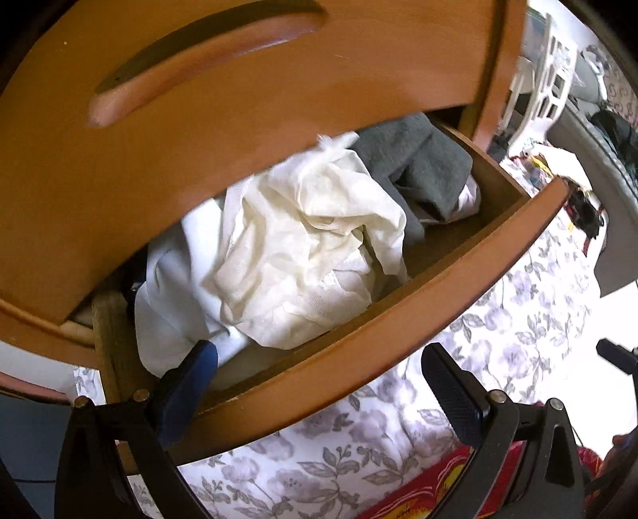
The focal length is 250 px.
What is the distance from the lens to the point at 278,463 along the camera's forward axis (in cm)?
27.5

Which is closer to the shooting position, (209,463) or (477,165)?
(477,165)

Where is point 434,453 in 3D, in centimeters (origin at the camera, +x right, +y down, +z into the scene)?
(16.8, 25.9, 25.2)

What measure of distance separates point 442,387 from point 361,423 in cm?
26.2

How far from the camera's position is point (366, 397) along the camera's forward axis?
0.30 m

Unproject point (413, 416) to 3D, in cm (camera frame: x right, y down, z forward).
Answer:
(13.3, 19.9, 28.2)

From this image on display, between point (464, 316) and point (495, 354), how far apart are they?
3.36 inches

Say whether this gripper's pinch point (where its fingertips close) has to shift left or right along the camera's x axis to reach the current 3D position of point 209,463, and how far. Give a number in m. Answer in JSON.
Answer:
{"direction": "left", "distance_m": 0.176}

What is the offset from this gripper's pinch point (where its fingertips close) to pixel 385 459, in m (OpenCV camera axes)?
(0.095, 0.225, 0.130)

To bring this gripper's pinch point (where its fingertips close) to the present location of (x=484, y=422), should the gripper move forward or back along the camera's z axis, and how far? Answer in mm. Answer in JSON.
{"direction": "back", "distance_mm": 80}

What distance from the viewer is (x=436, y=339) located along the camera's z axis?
1.044 ft

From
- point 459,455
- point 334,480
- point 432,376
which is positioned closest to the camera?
point 432,376

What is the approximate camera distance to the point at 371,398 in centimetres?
30.1

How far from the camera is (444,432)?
26.3 cm

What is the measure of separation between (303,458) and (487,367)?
0.30 meters

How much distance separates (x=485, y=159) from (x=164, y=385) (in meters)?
0.24

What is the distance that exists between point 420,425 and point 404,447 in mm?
39

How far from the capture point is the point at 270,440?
0.29 m

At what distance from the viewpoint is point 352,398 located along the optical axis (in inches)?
11.93

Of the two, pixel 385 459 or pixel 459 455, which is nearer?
pixel 459 455

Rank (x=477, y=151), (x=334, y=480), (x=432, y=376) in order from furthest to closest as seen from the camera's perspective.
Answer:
(x=334, y=480) → (x=477, y=151) → (x=432, y=376)

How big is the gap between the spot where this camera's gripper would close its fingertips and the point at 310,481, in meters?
0.29

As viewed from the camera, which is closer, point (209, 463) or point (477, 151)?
point (477, 151)

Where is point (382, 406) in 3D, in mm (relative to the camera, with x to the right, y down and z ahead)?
(89, 183, 294)

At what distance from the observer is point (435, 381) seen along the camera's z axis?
0.09 metres

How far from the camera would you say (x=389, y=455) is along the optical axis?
262 mm

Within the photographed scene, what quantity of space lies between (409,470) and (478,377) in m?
0.17
